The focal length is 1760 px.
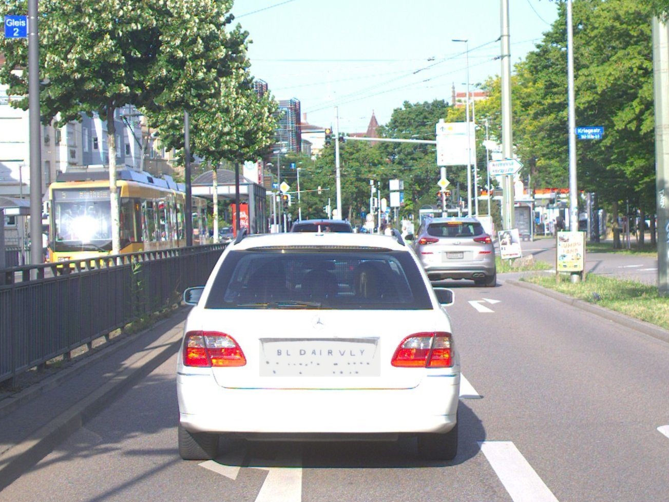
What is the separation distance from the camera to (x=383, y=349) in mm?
10058

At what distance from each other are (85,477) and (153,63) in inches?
584

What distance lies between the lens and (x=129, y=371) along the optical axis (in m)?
16.7

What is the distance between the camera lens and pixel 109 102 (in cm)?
2471

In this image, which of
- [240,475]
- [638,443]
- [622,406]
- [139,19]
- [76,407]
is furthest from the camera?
[139,19]

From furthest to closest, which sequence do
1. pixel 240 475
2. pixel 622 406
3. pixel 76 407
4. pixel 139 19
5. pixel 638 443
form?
pixel 139 19, pixel 622 406, pixel 76 407, pixel 638 443, pixel 240 475

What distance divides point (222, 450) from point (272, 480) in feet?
1.19

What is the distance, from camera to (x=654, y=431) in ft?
42.4

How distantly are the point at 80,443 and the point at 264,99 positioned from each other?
3159 centimetres

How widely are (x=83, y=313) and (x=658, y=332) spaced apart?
9.55 meters

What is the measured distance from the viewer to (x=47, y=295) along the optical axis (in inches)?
591

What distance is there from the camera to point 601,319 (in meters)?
26.4

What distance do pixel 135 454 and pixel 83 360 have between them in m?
5.17

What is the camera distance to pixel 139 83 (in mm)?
24540

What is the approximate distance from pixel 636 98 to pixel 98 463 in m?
50.1

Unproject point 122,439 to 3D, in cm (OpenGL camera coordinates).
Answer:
(-153, -135, -1274)

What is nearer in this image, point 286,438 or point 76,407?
point 286,438

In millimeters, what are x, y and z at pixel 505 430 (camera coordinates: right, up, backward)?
(1295, -1343, -13281)

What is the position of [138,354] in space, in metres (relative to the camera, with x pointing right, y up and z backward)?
(-2.07, -1.08, -18.63)

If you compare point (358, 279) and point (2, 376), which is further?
point (2, 376)

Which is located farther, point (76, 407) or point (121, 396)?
point (121, 396)

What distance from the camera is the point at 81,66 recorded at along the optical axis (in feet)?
78.8

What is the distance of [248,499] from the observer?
33.2ft
